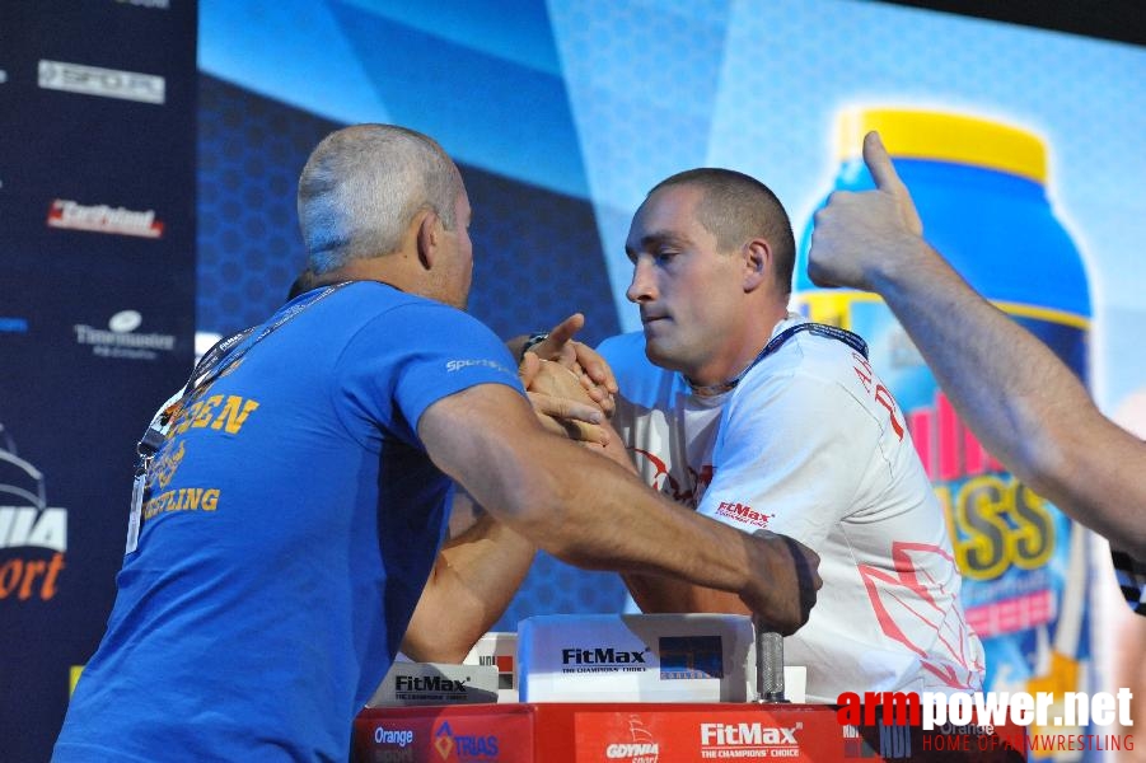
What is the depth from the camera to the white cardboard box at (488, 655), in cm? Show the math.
Edge pixels: (499, 632), (499, 702)
Physical size across the line of sight ≈ 8.8 cm
Apparent size = 702 - 632 = 70 px
Focal length ≈ 3640 px
Distance from the camera = focal length × physical size / apparent size = 3640 × 8.8 / 70 = 457.6 cm
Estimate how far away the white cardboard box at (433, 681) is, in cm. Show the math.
Edge pixels: (378, 686), (498, 681)
Physical size across the line of sight ≈ 13.8 cm
Apparent size = √((498 - 378)² + (686 - 681)²) = 120 px
Distance from the camera = focal length × physical size / apparent size = 3640 × 13.8 / 120 = 418.6 cm
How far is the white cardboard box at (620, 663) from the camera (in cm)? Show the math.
Edge pixels: (515, 657), (755, 657)
Physical size across the line of sight ≈ 26.0 cm
Apparent size = 755 - 515 = 240 px
Distance from the camera = focal length × physical size / apparent size = 3640 × 26.0 / 240 = 394.3 cm
